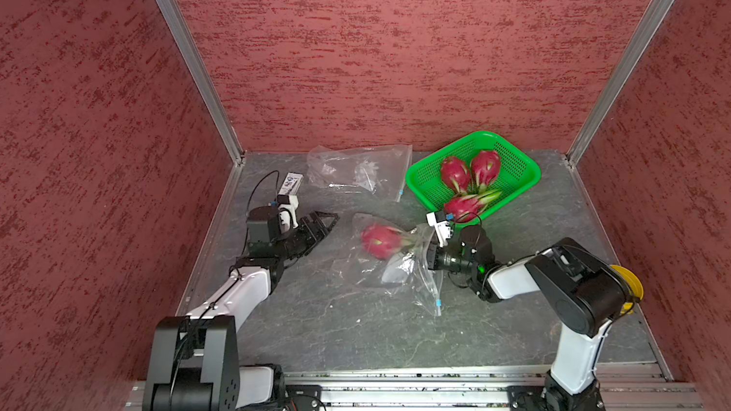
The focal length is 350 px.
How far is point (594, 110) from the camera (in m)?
1.105
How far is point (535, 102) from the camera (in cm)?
109.4
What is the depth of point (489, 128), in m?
1.174
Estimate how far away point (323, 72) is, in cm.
101.5
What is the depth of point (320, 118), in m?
1.152
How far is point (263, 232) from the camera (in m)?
0.686
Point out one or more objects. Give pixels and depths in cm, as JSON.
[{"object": "green plastic basket", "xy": [519, 171], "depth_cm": 112.7}]
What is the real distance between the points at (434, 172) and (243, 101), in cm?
64.5
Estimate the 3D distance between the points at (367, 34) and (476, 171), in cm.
51.8
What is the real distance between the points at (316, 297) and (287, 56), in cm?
65.9
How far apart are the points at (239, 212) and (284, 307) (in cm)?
35.9
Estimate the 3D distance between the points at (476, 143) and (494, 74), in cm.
24.2
